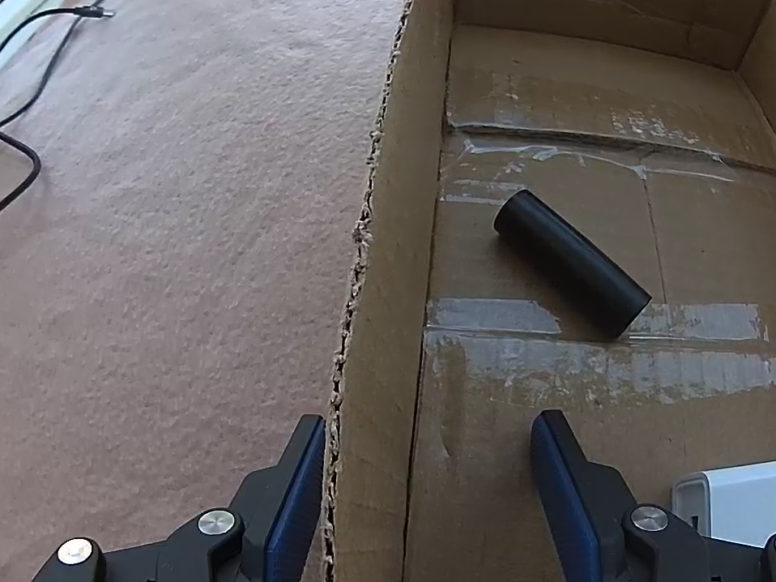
**Question:** If the image were flipped top to bottom before planning, on which side, right or left, would the black cylinder @ (x=569, y=263) appear?
**Answer:** right

**Question:** If you stood beside the camera facing the same way as the lens, which side is the black cylinder @ (x=569, y=263) on, right or left?
**Answer:** right

